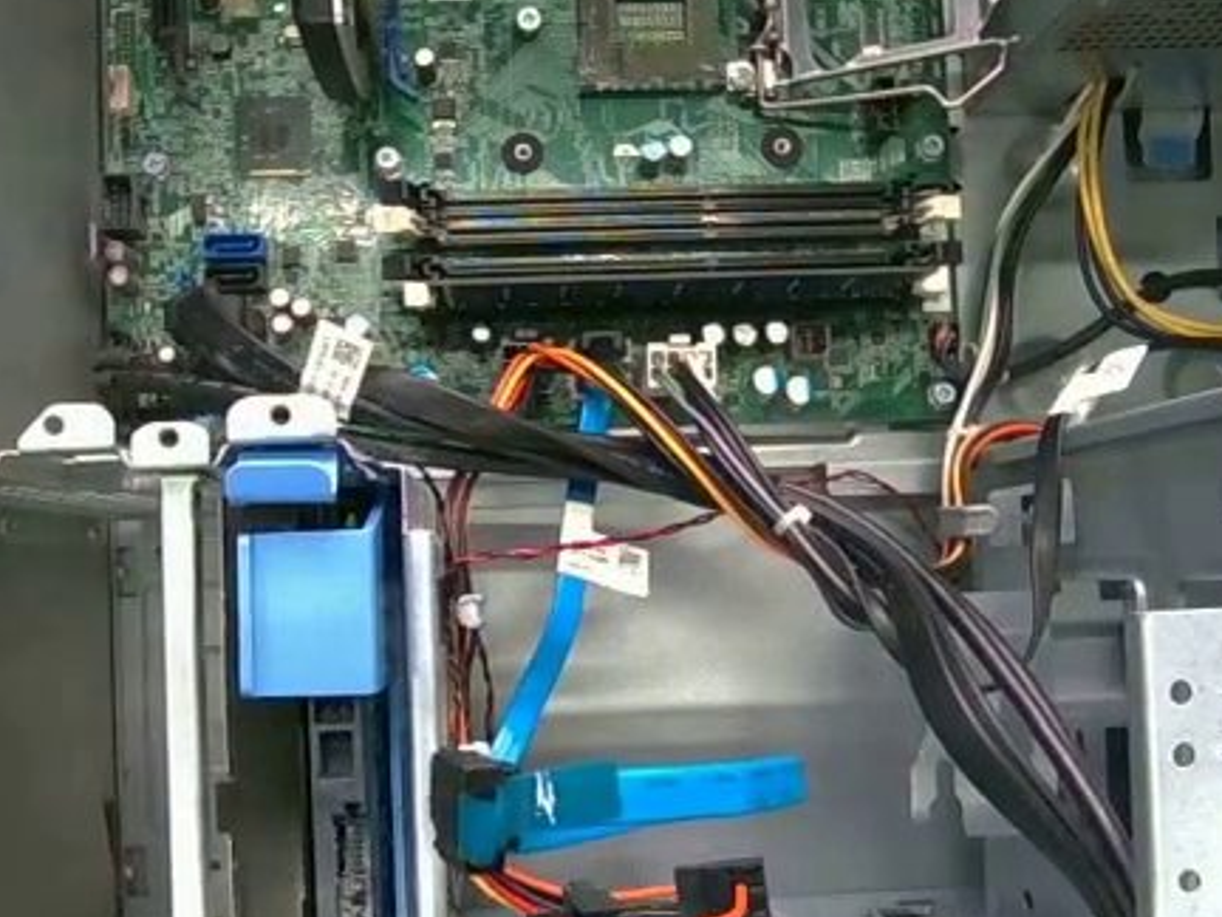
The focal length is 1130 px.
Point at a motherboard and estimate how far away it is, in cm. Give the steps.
Pixel: (434, 97)
Opposite edges: (106, 137), (951, 137)
Size in pixels = 951 - 106 = 845 px
Real size ≈ 24.6 cm
Distance from the camera = focal length * real size / size in pixels = 1130 * 24.6 / 845 = 32.9 cm
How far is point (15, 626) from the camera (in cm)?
26.2
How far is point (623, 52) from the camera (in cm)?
32.5
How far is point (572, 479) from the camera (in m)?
0.27
